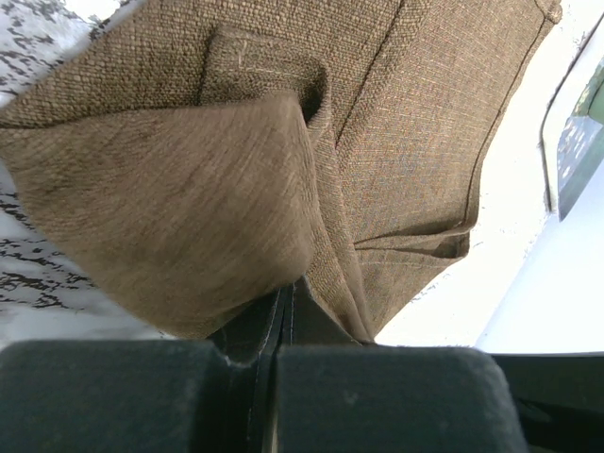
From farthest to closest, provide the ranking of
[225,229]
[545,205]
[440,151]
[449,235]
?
[545,205] > [449,235] > [440,151] > [225,229]

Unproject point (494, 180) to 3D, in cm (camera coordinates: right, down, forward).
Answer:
(16.6, -4.4, 32.1)

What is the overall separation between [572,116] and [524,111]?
151mm

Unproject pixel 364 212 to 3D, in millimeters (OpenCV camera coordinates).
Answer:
(30, -9, 184)

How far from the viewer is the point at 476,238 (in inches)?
14.46

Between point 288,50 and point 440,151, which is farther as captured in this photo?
point 440,151

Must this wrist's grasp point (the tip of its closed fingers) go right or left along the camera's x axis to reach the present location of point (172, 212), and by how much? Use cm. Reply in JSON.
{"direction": "left", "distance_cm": 2.6}

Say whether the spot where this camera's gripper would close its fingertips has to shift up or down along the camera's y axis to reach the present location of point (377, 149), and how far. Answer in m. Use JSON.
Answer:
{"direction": "up", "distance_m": 0.055}

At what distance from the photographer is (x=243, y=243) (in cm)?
9.9

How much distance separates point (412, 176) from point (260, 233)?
0.422 feet

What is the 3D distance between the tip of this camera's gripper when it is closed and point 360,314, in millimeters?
60

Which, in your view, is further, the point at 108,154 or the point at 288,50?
the point at 288,50

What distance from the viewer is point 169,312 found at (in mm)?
110

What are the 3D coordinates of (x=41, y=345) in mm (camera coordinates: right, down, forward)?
(-24, 11, 34)

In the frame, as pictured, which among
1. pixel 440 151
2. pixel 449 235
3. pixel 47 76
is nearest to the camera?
pixel 47 76

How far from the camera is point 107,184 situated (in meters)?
0.085

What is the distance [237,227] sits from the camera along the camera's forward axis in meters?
0.097

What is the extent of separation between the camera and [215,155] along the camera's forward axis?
3.55 inches

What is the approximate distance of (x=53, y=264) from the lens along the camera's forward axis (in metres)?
0.093

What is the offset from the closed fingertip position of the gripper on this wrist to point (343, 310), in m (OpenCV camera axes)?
(0.025, 0.019, 0.028)

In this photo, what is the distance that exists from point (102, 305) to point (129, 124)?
5.6 centimetres

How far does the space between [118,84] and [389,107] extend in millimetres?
111

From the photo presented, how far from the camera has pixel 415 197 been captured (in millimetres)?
217

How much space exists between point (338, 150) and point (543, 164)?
38.6cm

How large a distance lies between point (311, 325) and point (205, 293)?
3.6cm

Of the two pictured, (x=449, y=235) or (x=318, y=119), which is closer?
(x=318, y=119)

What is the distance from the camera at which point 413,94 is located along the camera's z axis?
16.7 centimetres
